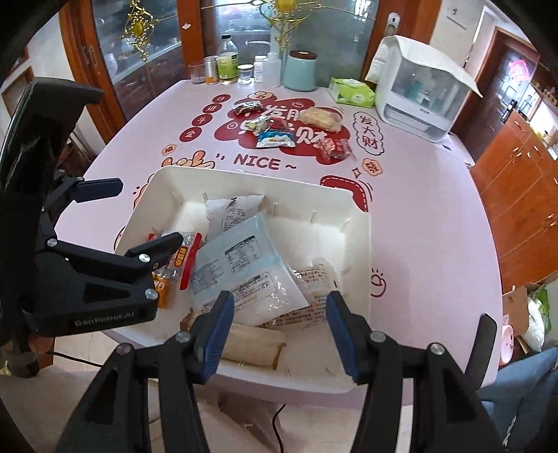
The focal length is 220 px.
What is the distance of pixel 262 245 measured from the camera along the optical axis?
0.247 meters

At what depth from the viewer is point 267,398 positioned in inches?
8.88

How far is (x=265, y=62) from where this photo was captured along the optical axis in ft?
1.673

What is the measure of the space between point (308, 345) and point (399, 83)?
25.96 inches

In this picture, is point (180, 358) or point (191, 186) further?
point (191, 186)

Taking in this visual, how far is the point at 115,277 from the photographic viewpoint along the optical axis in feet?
0.303

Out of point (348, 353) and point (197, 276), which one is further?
point (197, 276)

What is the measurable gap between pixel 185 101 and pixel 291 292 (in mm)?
680

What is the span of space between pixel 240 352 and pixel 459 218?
1.800 feet

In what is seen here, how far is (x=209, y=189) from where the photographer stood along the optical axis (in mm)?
315

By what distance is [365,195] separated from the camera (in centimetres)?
38.7

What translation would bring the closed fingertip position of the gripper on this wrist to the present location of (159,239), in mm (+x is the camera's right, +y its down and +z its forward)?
(-85, -37, 3)

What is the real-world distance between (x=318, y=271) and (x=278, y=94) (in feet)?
1.918

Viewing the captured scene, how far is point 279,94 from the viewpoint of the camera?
56.2cm

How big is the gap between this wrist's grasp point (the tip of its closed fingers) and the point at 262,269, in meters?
0.113

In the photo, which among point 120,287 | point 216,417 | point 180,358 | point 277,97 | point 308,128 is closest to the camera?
point 180,358

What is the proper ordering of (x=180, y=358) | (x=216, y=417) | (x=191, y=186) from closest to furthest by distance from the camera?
(x=180, y=358), (x=216, y=417), (x=191, y=186)

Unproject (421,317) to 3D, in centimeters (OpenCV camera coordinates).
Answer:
(23.8, 13.1, 28.3)

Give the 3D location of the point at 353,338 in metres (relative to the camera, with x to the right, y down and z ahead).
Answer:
(0.030, 0.041, 0.078)

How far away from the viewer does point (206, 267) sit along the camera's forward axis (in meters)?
0.262

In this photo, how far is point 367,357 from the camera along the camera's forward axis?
0.069m

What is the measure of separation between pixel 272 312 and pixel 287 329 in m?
0.034

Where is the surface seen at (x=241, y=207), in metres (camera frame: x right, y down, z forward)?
(-0.052, -0.044, 0.284)

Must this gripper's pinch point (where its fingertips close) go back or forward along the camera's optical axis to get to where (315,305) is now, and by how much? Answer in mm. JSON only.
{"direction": "forward", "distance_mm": 112}

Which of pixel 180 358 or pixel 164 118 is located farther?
pixel 164 118

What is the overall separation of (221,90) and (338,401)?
855 mm

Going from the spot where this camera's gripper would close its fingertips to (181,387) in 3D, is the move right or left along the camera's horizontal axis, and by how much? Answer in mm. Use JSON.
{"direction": "left", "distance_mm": 33}
